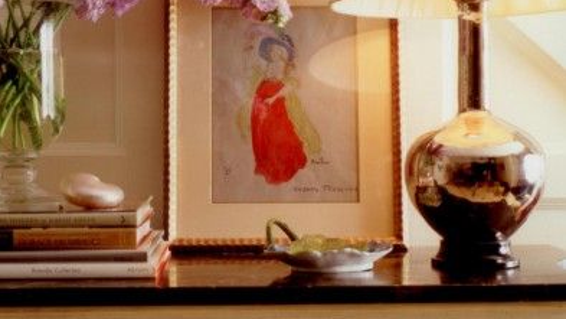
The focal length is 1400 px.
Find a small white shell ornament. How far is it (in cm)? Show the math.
Location: (91, 191)
Edge pixels: (59, 184), (123, 198)
Apparent size = sqrt((123 - 59)^2 + (198 - 184)^2) = 66 px
Actual size: about 7.7 cm
Distance from the camera = focal length * actual size / apparent size = 1400 * 7.7 / 66 = 163.3 cm
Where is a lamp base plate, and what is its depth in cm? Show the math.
Location: (474, 257)
Edge pixels: (432, 259), (514, 257)
Apparent size = sqrt((514 - 432)^2 + (259 - 257)^2) = 82 px
Actual size: about 9.8 cm
Distance from the camera = focal length * actual size / apparent size = 1400 * 9.8 / 82 = 167.3 cm
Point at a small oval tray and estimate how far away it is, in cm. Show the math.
Location: (324, 251)
Edge pixels: (267, 244), (385, 254)
Apparent size = sqrt((385 - 267)^2 + (254 - 244)^2) = 118 px
Actual size: about 14.0 cm
Distance from the camera = focal length * actual size / apparent size = 1400 * 14.0 / 118 = 166.1 cm
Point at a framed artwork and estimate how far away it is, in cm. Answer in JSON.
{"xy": [281, 117], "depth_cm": 194.0}
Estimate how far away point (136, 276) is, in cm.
161.7
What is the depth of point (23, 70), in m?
1.68
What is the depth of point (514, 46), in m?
2.02
